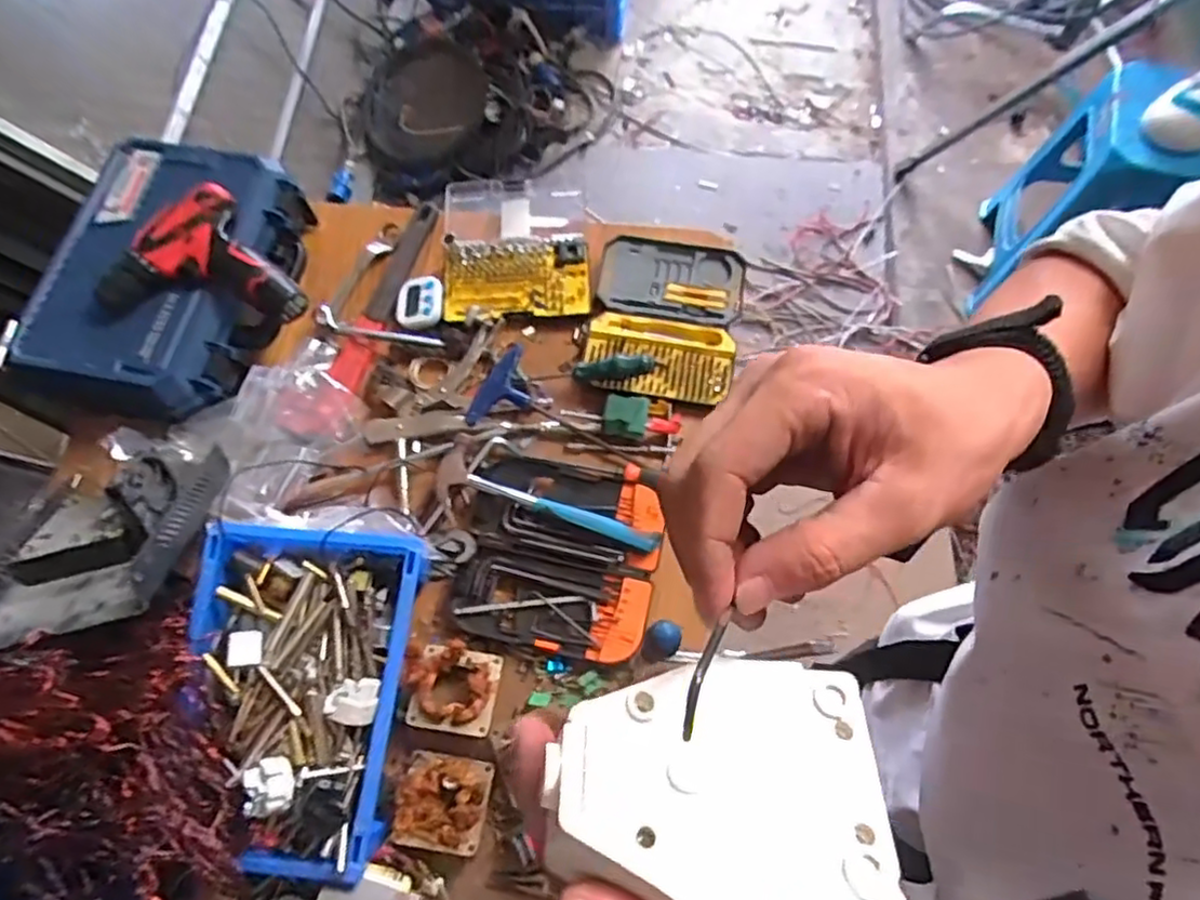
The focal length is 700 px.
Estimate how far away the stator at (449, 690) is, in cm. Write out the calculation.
Opposite edges: (457, 640), (440, 731)
Real span ≈ 9.4 cm
Apparent span = √((457 - 440)² + (731 - 640)²) = 93 px
Distance = focal length × real span / apparent span = 700 × 9.4 / 93 = 70.8 cm
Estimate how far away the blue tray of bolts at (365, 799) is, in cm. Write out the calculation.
Opposite edges: (318, 529), (262, 874)
Real span ≈ 33.6 cm
Apparent span = √((318 - 262)² + (874 - 529)²) = 350 px
Distance = focal length × real span / apparent span = 700 × 33.6 / 350 = 67.2 cm
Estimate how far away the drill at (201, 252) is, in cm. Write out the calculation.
Opposite edges: (95, 289), (306, 302)
Real span ≈ 24.4 cm
Apparent span = √((306 - 95)² + (302 - 289)²) = 211 px
Distance = focal length × real span / apparent span = 700 × 24.4 / 211 = 80.9 cm
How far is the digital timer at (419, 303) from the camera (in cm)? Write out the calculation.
Opposite edges: (419, 277), (419, 331)
Real span ≈ 6.9 cm
Apparent span = 331 - 277 = 54 px
Distance = focal length × real span / apparent span = 700 × 6.9 / 54 = 89.4 cm
